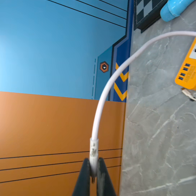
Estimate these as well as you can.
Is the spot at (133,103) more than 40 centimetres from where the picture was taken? Yes.
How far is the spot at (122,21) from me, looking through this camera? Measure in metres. It's roughly 0.557 metres from the lens.
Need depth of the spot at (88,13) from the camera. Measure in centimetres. Roughly 49.1 centimetres from the viewpoint.
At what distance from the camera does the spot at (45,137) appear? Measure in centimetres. Depth: 43.4 centimetres.
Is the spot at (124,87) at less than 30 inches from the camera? Yes.
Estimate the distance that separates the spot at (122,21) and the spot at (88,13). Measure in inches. The distance is about 6.5 inches.
